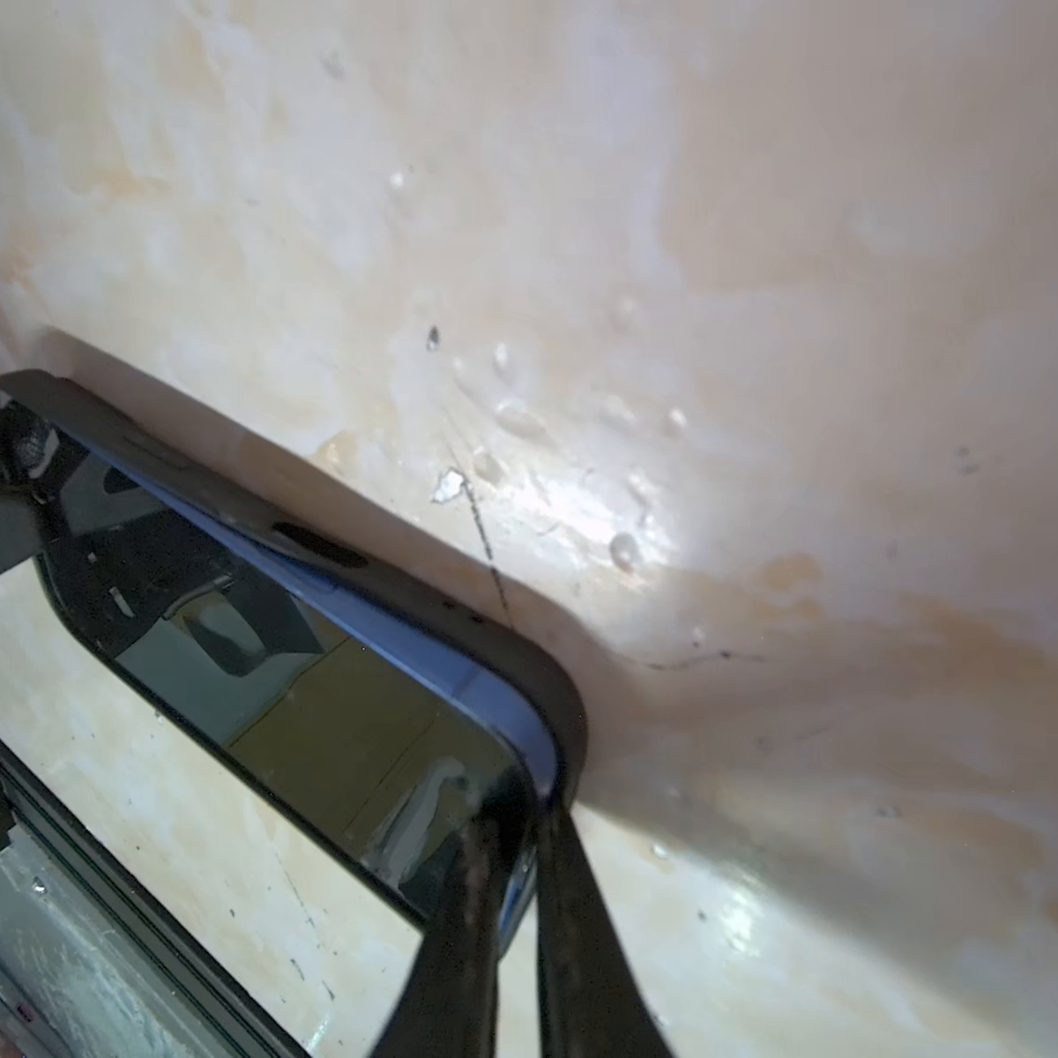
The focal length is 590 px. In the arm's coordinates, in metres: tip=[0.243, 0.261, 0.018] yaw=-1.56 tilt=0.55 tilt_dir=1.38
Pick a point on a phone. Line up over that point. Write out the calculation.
Phone: pixel (334, 715)
Where the gripper would land: (542, 786)
Gap right in the image: about -0.039 m
Gap up in the image: about 0.006 m
Image right, in the arm's axes = (cos(yaw), sin(yaw)) = (cos(-1.56), sin(-1.56)) = (0.011, -1.000)
Image up, in the arm's axes = (-sin(yaw), cos(yaw)) = (1.000, 0.011)
Move = gap right * image right + gap up * image up = -0.039 * (0.011, -1.000) + 0.006 * (1.000, 0.011) = (0.006, 0.039) m
Target = tip + move = (0.243, 0.261) + (0.006, 0.039) = (0.249, 0.300) m
Length of the move = sqrt(0.006^2 + 0.039^2) = 0.039 m
Already lined up (within 0.02 m)? 0.039 >= 0.02, so no
